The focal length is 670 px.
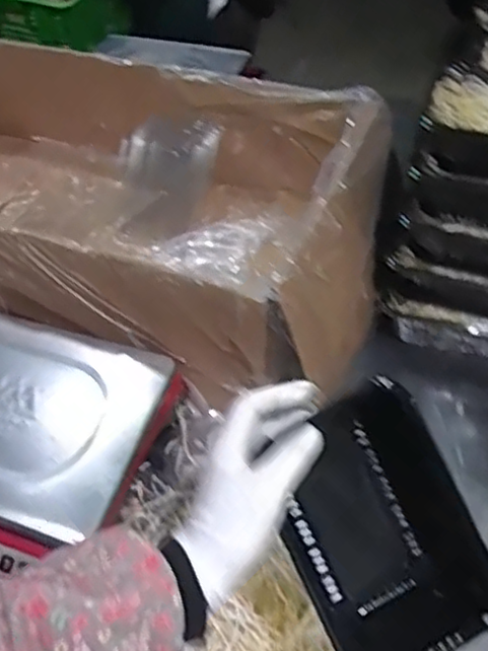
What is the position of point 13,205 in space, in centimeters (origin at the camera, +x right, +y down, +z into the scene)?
(-37.3, -19.5, 104.0)

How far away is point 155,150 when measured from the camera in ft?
3.265

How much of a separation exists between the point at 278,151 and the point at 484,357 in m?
0.414

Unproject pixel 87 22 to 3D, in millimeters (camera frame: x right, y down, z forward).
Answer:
(-387, -754, 1576)

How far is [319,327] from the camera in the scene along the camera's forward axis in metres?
0.705

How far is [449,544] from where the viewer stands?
52.1 cm

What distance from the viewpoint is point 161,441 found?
0.768 meters

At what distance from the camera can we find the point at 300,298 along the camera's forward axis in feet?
2.198

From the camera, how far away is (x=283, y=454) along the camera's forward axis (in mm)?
450

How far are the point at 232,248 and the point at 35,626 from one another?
645 mm

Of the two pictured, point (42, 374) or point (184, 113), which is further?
point (184, 113)

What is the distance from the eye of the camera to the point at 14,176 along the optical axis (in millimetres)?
1133

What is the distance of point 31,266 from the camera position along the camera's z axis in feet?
2.401

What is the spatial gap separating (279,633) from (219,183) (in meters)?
0.640

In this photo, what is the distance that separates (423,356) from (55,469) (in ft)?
1.580

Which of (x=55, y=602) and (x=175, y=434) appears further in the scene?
(x=175, y=434)

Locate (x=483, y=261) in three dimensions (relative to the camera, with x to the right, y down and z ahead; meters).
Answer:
(0.259, -0.074, 0.772)

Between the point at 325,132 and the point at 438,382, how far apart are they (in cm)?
37.0

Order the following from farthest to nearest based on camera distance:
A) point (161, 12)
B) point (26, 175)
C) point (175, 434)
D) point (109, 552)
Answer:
point (161, 12)
point (26, 175)
point (175, 434)
point (109, 552)

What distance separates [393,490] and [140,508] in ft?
0.928

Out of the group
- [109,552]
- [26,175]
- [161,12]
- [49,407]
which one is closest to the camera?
[109,552]

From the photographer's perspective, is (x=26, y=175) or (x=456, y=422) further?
(x=26, y=175)

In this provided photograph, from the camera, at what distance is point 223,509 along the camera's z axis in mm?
442
